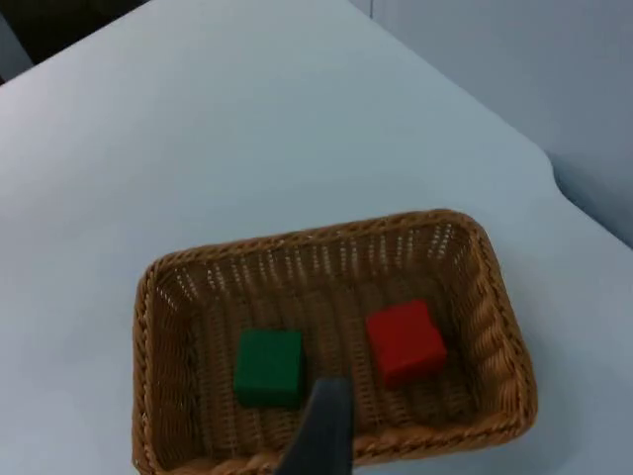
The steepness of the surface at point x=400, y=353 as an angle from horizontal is 1 deg.
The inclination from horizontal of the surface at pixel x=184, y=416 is 69 deg.
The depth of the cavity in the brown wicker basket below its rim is 56 millimeters.
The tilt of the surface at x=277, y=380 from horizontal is 2 deg.
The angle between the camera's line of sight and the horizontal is 60 deg.
